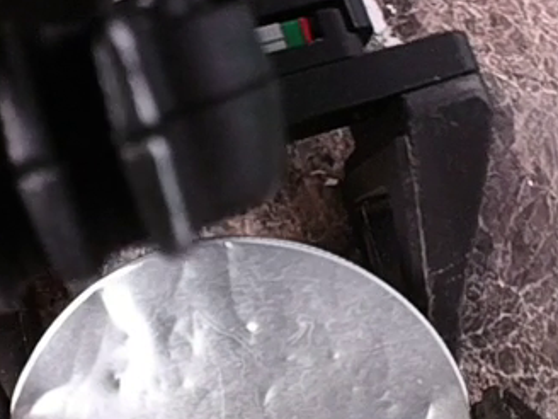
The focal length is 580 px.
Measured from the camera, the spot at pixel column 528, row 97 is 178 mm away.
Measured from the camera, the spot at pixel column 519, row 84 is 179 mm away.
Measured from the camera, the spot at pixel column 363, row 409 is 94 mm away.
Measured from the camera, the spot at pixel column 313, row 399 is 93 mm away.
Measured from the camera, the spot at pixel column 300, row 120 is 103 mm away.
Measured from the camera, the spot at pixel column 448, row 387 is 95 mm away.
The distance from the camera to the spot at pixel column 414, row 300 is 116 mm.
